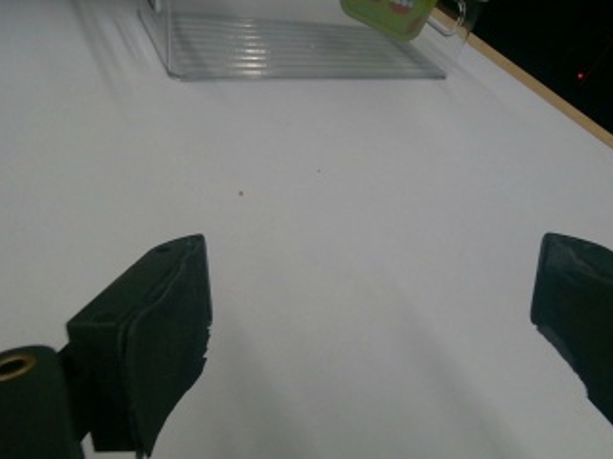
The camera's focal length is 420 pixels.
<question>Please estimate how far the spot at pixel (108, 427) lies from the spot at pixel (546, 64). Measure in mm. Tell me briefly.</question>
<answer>Approximately 1733 mm.</answer>
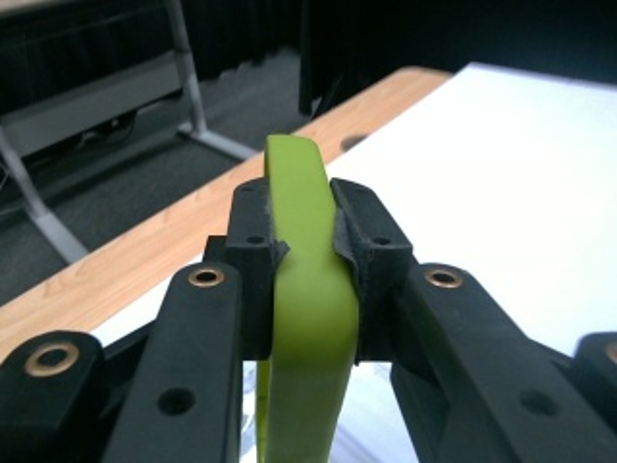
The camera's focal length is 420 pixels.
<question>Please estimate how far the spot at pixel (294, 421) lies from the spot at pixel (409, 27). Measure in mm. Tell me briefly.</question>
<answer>Approximately 1440 mm.</answer>
